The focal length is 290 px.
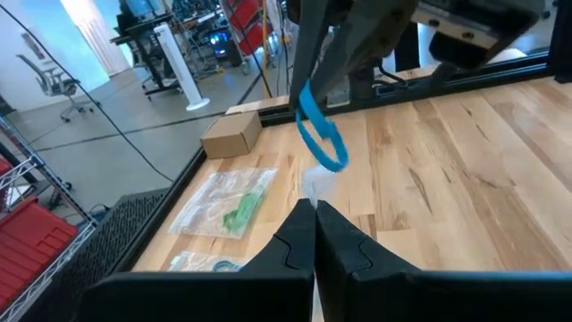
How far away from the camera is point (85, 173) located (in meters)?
2.754

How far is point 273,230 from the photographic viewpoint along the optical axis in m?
0.420

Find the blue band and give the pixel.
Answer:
(307, 105)

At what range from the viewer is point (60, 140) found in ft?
12.860

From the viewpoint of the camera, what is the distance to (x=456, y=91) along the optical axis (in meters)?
0.588

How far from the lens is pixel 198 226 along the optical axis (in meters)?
0.460

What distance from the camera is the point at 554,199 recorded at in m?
0.330

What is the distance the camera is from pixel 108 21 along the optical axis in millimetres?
4030

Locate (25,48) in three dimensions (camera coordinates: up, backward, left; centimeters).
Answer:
(169.3, -422.9, 387.4)

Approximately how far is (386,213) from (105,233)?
0.778 metres

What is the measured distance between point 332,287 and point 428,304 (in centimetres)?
4.2

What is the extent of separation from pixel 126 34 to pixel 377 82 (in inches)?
159.11

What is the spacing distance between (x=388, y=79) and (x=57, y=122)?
17.318 feet

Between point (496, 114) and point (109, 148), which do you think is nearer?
point (496, 114)

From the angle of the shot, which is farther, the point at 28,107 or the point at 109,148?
the point at 28,107

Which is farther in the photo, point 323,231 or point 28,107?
point 28,107

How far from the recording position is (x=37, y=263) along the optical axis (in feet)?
3.363

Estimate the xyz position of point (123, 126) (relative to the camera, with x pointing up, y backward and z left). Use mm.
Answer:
(469, -3641, 2082)
